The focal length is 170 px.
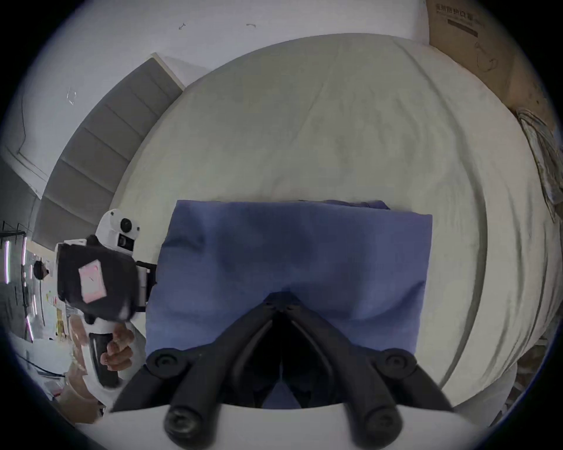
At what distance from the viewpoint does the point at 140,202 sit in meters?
0.287

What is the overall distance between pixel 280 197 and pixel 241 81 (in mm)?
418

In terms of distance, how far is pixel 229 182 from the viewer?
0.628 ft

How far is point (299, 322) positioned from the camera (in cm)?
7.2

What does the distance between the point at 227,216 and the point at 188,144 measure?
0.805 ft

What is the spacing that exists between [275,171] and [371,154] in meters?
0.102

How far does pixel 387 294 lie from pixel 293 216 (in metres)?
0.096

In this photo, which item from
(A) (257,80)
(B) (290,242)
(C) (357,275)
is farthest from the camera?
(A) (257,80)

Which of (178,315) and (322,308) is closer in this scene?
(322,308)

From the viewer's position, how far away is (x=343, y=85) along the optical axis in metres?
0.197

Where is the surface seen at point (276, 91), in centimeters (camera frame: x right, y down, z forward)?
(-1.0, -24.8, 24.4)

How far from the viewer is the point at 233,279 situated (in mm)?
138

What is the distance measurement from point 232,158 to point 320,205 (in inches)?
5.62

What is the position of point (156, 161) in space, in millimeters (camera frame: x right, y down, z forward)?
(-318, -162, 326)

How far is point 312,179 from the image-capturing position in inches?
6.09

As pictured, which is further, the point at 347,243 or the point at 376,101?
the point at 376,101

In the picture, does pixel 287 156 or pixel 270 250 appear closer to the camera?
pixel 270 250

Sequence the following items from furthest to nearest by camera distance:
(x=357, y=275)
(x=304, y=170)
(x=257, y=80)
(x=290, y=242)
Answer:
(x=257, y=80)
(x=304, y=170)
(x=290, y=242)
(x=357, y=275)

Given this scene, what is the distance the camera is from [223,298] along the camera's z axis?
5.27 inches

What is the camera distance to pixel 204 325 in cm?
13.0

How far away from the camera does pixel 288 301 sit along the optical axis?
0.307 feet

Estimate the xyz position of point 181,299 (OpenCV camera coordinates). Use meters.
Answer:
(-0.103, 0.076, 0.141)

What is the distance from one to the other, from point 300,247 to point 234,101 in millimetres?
341
